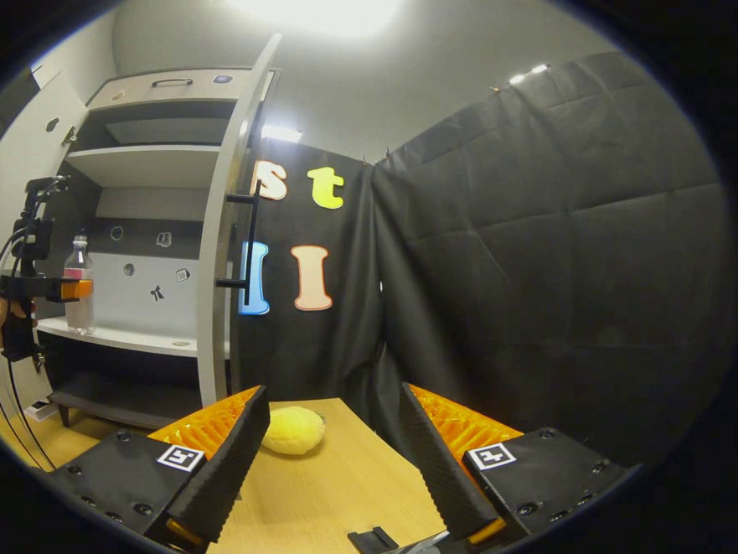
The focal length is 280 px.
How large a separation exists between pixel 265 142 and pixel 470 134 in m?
0.859

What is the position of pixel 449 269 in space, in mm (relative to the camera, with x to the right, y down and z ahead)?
(266, -27, 854)

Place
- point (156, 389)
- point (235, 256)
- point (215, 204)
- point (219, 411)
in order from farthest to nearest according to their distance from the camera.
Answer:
point (156, 389) → point (235, 256) → point (215, 204) → point (219, 411)

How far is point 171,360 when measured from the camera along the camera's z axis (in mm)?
595

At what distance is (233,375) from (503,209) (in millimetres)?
806

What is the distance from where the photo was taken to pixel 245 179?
40.0 centimetres

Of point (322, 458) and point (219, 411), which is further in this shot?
point (322, 458)

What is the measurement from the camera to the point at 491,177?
0.722m

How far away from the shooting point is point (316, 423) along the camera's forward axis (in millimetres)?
562

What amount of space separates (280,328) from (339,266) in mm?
378

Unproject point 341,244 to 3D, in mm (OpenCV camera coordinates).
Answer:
(-116, -157, 1123)

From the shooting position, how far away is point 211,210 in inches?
8.04

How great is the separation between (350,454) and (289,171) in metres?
1.190

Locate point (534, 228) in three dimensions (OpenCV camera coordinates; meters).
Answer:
(0.450, -0.144, 0.612)

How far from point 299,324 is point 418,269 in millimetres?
500

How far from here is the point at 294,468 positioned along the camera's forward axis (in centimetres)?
47.3

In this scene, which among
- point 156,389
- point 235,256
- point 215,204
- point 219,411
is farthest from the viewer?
point 156,389

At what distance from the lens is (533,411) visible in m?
0.545

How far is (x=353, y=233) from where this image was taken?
1167 millimetres

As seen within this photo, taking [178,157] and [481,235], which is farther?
[481,235]

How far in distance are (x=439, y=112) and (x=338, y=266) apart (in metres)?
1.589

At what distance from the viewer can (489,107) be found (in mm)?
691

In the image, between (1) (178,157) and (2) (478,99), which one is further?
(2) (478,99)
